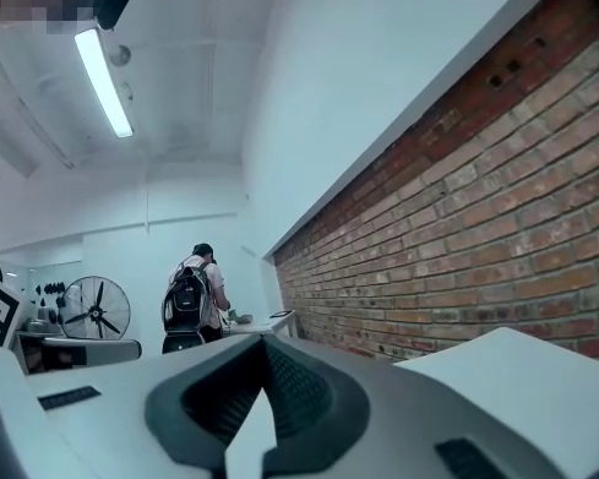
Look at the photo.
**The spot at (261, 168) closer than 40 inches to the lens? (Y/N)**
N.

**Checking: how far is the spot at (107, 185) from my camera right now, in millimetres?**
About 1761 millimetres.

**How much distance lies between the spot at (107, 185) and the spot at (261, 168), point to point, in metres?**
About 2.399 metres.

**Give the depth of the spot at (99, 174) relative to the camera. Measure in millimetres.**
About 1726 millimetres.

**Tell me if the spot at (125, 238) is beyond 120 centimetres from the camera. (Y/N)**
Y.

